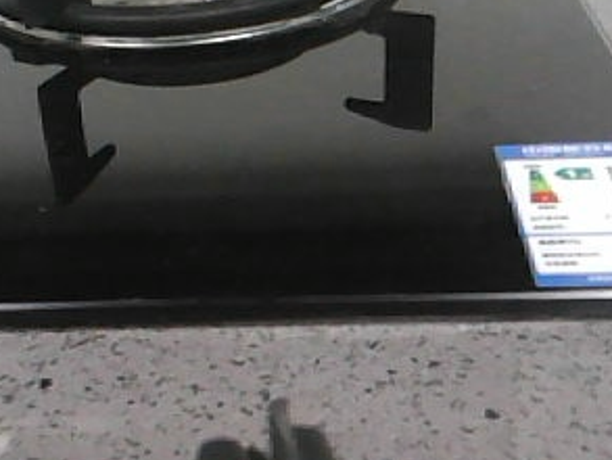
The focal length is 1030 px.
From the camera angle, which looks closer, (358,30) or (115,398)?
(115,398)

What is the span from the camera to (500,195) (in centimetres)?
26.3

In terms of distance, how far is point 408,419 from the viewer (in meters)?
0.20

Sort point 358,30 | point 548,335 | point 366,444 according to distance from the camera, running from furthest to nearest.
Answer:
point 358,30, point 548,335, point 366,444

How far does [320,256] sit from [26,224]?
0.255 ft

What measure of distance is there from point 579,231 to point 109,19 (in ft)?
0.61

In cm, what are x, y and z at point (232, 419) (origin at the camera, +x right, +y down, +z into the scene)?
(-1.5, 3.8, 20.5)

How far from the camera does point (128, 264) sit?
0.24 metres

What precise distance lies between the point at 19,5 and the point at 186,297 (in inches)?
6.80

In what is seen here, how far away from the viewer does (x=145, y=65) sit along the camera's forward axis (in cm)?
34.9

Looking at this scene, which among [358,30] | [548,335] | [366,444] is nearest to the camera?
[366,444]

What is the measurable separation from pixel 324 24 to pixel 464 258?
15.5 cm

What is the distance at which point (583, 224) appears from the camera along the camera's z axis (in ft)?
0.82

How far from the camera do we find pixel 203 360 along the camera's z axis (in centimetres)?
22.1

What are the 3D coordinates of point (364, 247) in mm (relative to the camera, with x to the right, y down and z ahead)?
(14, 4, 246)

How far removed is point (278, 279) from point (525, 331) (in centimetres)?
5.6

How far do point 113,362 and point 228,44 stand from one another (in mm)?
167

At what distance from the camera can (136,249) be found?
0.816 feet

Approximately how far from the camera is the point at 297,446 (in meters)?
0.11

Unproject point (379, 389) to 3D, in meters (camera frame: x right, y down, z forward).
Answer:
(0.015, 0.033, 0.212)

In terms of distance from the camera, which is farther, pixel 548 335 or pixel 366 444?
pixel 548 335

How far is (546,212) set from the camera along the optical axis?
0.26 m
